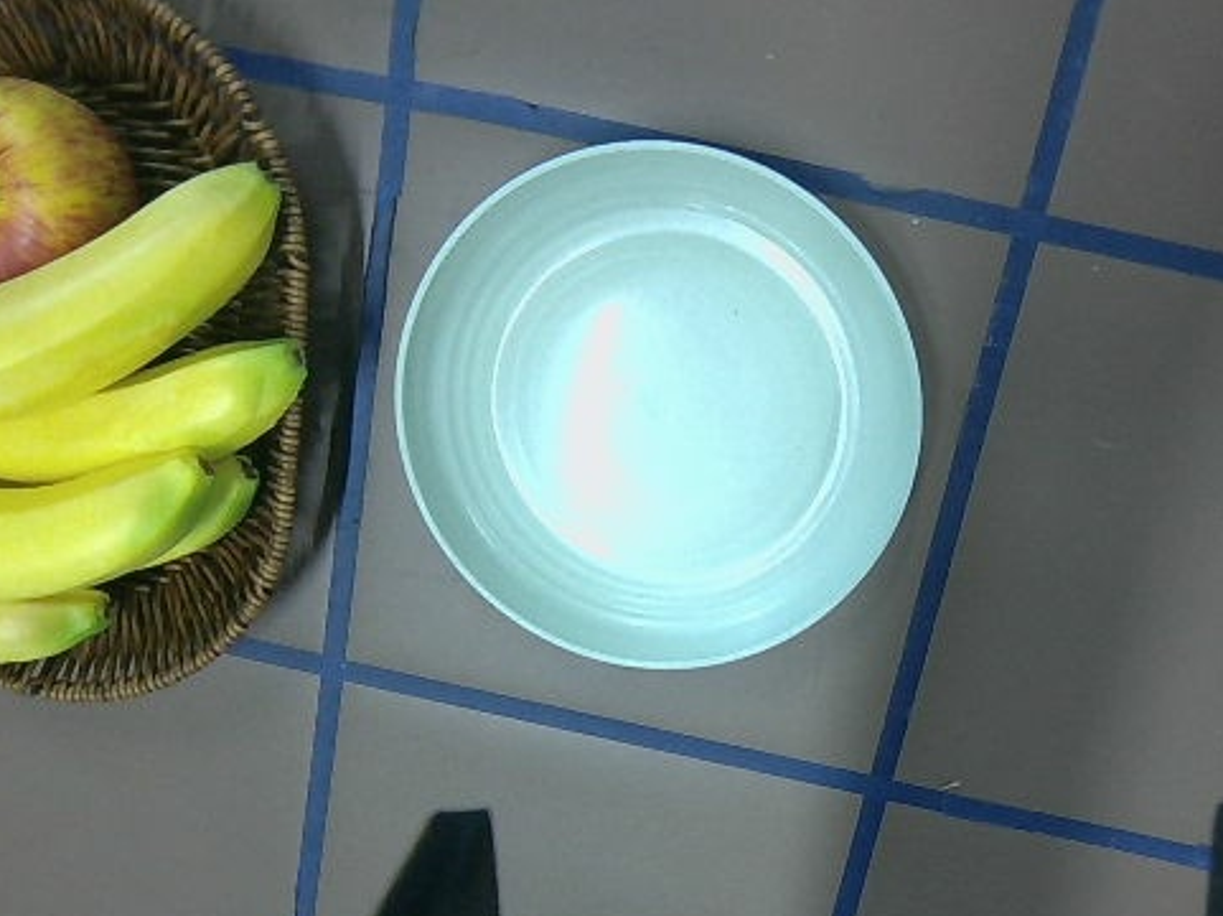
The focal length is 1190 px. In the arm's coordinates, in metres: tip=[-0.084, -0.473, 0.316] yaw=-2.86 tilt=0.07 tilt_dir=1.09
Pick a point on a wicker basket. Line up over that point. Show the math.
Wicker basket: at (19, 11)
Spot straight below the gripper: (852, 441)
Gap right in the picture ≈ -0.294 m
Gap up in the picture ≈ 0.159 m
Picture right, in the arm's axes = (cos(yaw), sin(yaw)) = (cos(-2.86), sin(-2.86)) = (-0.961, -0.278)
Picture up, in the arm's axes = (-sin(yaw), cos(yaw)) = (0.278, -0.961)
Move = gap right × picture right + gap up × picture up = -0.294 × (-0.961, -0.278) + 0.159 × (0.278, -0.961) = (0.327, -0.071) m
Goal = tip + move = (-0.084, -0.473) + (0.327, -0.071) = (0.243, -0.544) m
Length of the move = √(0.327² + (-0.071)²) = 0.335 m
Lined up before the move (within 0.02 m)? 0.335 ≥ 0.02, so no
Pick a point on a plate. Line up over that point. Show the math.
Plate: at (657, 375)
Spot straight below the gripper: (852, 441)
Gap right in the picture ≈ -0.074 m
Gap up in the picture ≈ 0.025 m
Picture right, in the arm's axes = (cos(yaw), sin(yaw)) = (cos(-2.86), sin(-2.86)) = (-0.961, -0.278)
Picture up, in the arm's axes = (-sin(yaw), cos(yaw)) = (0.278, -0.961)
Move = gap right × picture right + gap up × picture up = -0.074 × (-0.961, -0.278) + 0.025 × (0.278, -0.961) = (0.078, -0.003) m
Goal = tip + move = (-0.084, -0.473) + (0.078, -0.003) = (-0.006, -0.476) m
Length of the move = √(0.078² + (-0.003)²) = 0.078 m
Lined up before the move (within 0.02 m)? 0.078 ≥ 0.02, so no
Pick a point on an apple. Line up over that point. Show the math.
Apple: at (29, 166)
Spot straight below the gripper: (852, 441)
Gap right in the picture ≈ -0.269 m
Gap up in the picture ≈ 0.103 m
Picture right, in the arm's axes = (cos(yaw), sin(yaw)) = (cos(-2.86), sin(-2.86)) = (-0.961, -0.278)
Picture up, in the arm's axes = (-sin(yaw), cos(yaw)) = (0.278, -0.961)
Move = gap right × picture right + gap up × picture up = -0.269 × (-0.961, -0.278) + 0.103 × (0.278, -0.961) = (0.287, -0.024) m
Goal = tip + move = (-0.084, -0.473) + (0.287, -0.024) = (0.203, -0.497) m
Length of the move = √(0.287² + (-0.024)²) = 0.288 m
Lined up before the move (within 0.02 m)? 0.288 ≥ 0.02, so no
